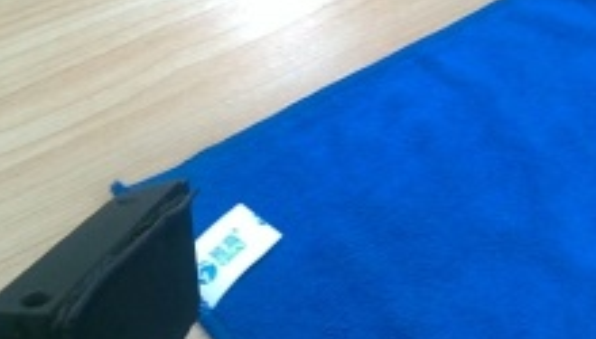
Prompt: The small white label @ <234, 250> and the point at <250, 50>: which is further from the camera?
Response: point at <250, 50>

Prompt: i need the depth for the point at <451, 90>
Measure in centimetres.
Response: 26.0

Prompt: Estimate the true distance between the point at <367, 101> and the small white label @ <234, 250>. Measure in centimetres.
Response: 8.9

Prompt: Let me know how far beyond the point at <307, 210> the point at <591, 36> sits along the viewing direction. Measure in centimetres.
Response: 6.6

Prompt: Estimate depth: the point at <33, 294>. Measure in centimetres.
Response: 6.8

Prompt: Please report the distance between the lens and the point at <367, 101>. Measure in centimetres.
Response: 25.4

